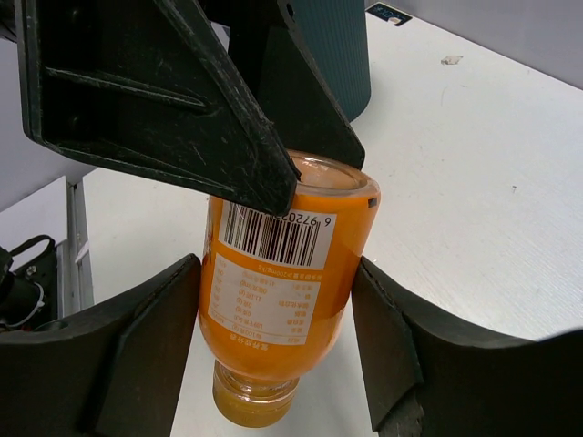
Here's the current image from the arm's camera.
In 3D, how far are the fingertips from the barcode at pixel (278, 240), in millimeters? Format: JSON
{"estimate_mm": 37}

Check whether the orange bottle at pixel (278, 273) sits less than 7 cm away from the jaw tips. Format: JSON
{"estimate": true}

